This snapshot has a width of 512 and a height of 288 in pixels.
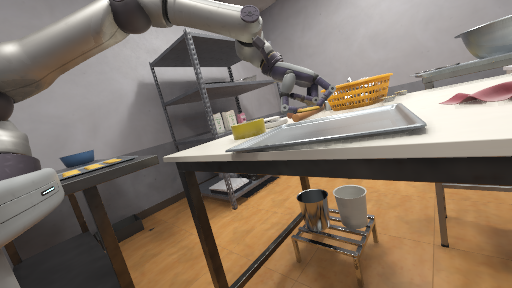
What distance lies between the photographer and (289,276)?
1.01m

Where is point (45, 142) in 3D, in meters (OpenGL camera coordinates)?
(-1.748, 0.012, -1.681)

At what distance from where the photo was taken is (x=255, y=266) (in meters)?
0.90

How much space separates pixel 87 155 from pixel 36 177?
146.7cm

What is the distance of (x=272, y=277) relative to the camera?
3.365ft

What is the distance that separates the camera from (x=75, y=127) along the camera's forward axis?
182.5 centimetres

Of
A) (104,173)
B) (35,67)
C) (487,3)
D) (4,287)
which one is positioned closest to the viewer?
(4,287)

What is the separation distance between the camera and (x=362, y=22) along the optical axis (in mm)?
2827

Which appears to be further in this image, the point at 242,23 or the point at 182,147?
the point at 182,147

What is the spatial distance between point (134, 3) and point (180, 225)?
70.07 inches

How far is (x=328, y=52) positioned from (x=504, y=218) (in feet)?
9.36

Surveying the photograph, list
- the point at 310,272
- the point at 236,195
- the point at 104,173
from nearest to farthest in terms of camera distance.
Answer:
the point at 104,173 < the point at 310,272 < the point at 236,195

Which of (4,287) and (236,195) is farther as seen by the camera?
(236,195)

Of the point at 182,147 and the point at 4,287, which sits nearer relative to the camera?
the point at 4,287

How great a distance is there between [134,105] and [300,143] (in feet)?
7.67

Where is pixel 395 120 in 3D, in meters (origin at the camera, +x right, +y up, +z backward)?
(0.255, 0.043, -0.370)

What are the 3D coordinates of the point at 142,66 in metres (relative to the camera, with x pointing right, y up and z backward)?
(-1.274, 0.870, -2.273)

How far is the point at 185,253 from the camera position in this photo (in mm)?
1397

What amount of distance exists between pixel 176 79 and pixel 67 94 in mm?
1078

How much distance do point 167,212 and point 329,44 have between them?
3.28m

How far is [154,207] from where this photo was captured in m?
2.26

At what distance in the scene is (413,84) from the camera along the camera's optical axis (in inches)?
104.48

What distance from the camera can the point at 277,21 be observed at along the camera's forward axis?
11.913 ft
